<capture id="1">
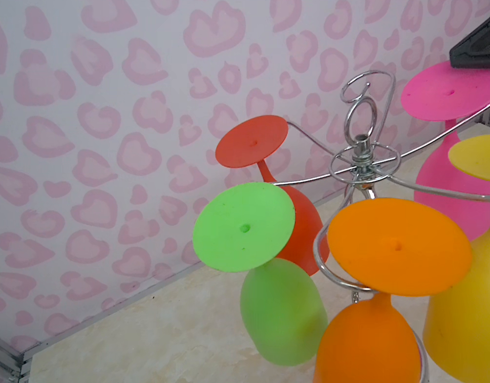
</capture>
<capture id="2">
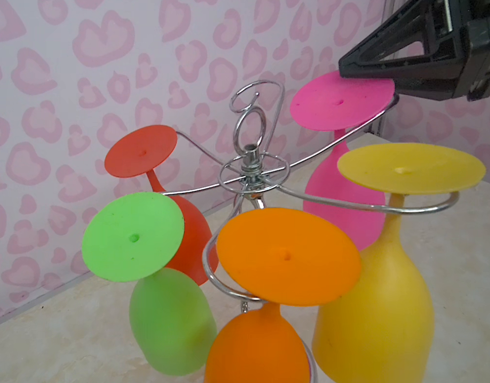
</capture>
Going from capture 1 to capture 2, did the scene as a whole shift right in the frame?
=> No.
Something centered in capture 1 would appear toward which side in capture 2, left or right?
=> Left.
